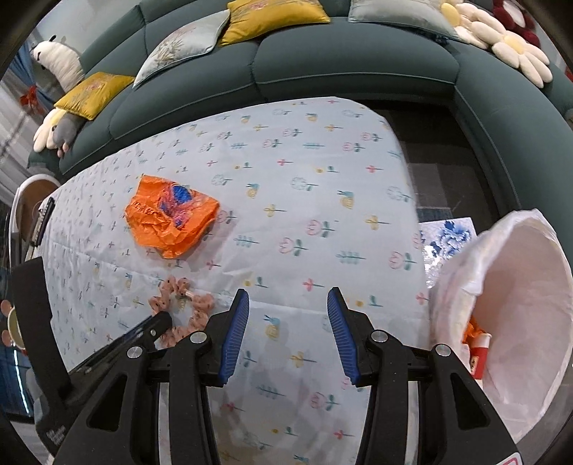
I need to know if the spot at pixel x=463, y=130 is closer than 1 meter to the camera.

Yes.

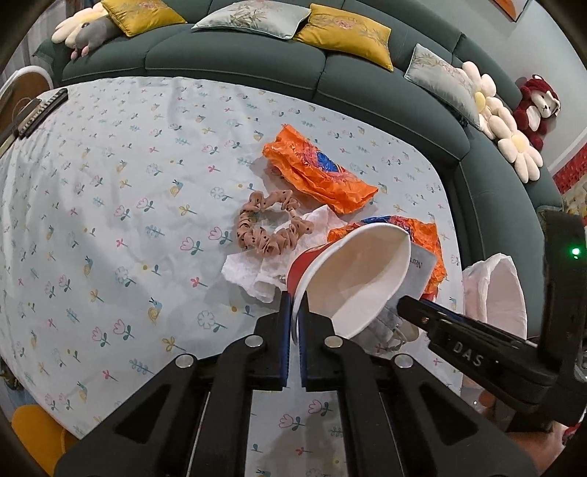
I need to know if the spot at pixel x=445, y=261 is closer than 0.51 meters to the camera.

Yes.

